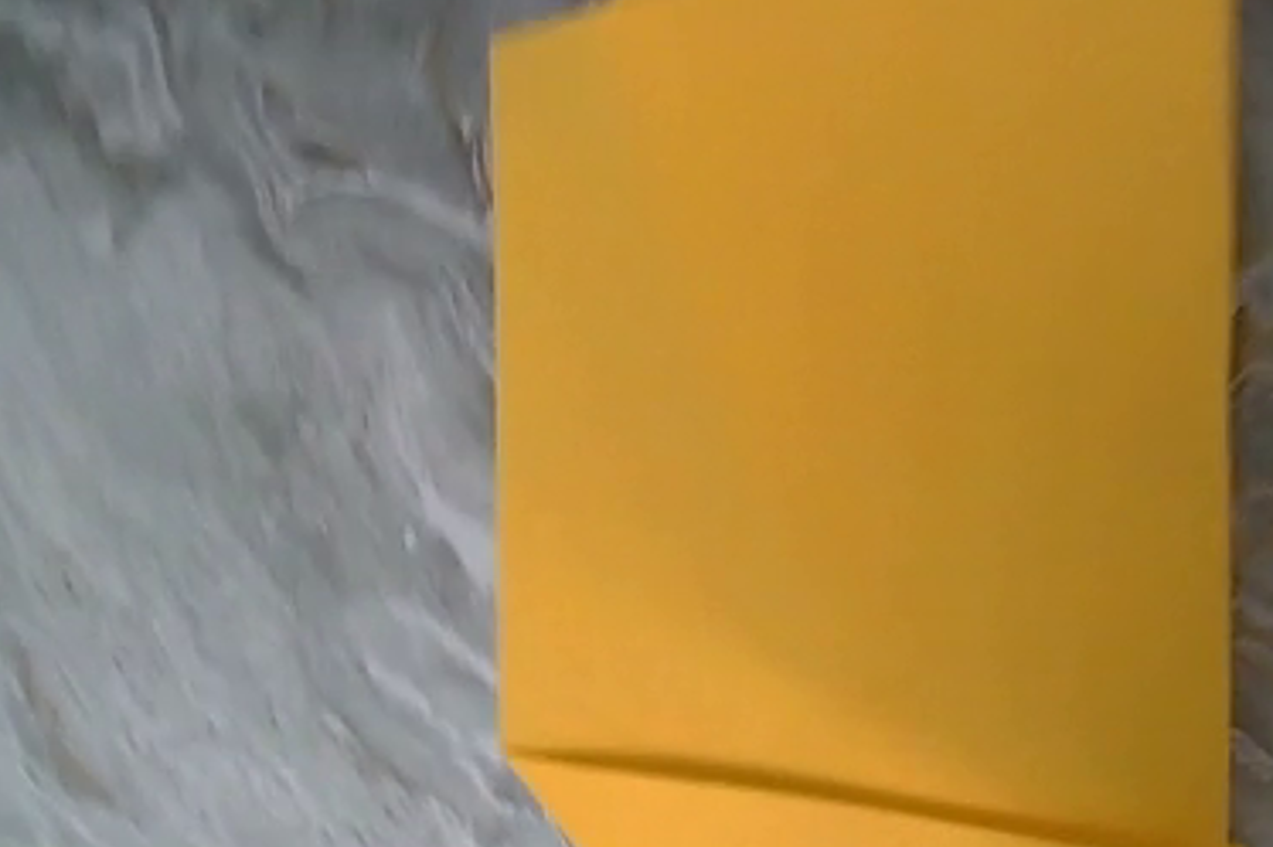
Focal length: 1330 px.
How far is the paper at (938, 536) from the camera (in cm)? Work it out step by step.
Physical span ≈ 9.1 cm
Edges: (503, 542), (1228, 533)
Apparent span = √((1228 - 503)² + (542 - 533)²) = 725 px
Distance = focal length × physical span / apparent span = 1330 × 9.1 / 725 = 16.7 cm
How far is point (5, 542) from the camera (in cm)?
22.2
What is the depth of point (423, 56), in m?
0.182
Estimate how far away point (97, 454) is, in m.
0.212
